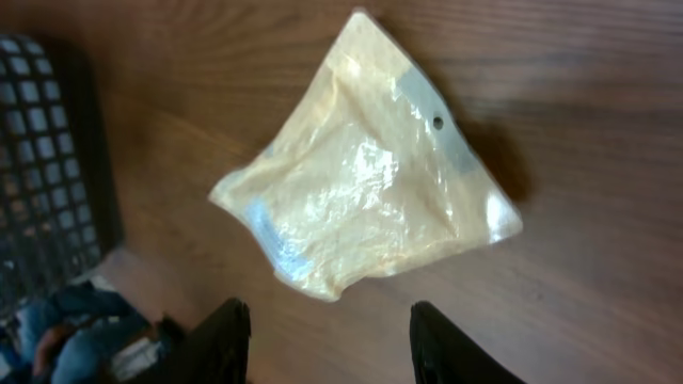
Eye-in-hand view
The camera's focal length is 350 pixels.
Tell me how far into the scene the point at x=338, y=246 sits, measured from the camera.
around 27.1 centimetres

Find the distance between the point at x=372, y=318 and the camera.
around 30.7 centimetres

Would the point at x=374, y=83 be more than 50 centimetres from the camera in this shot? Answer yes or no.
no

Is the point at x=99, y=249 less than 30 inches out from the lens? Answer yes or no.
yes

